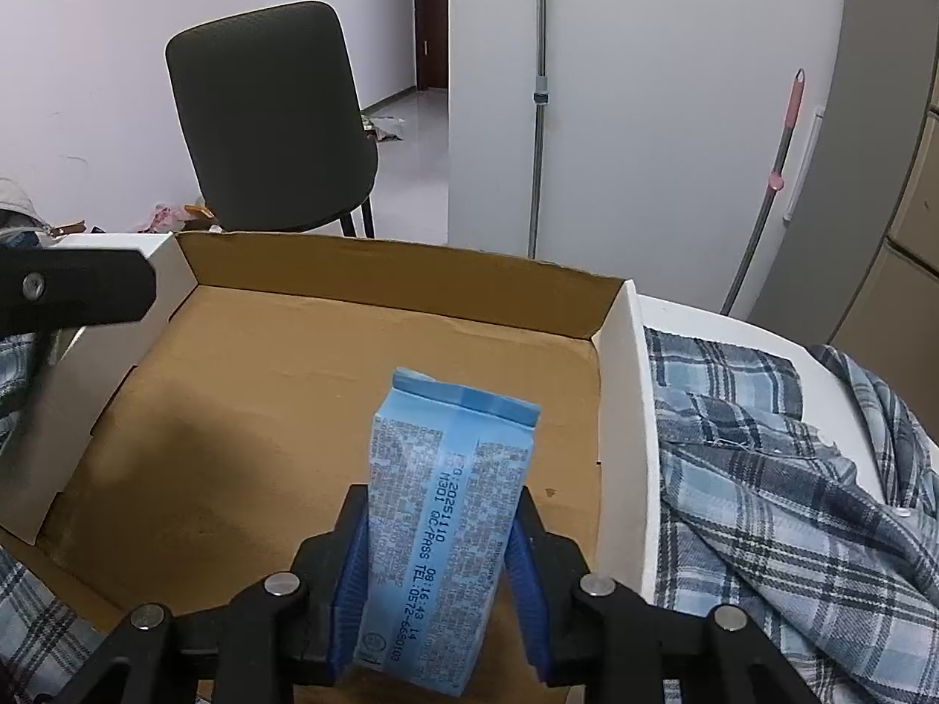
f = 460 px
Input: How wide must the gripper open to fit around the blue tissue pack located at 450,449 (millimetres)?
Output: 33 millimetres
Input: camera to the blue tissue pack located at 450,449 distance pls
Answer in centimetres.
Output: 10.5 centimetres
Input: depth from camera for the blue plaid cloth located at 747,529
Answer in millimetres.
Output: 136 millimetres
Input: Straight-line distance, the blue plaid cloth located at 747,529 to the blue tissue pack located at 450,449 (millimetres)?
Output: 125 millimetres
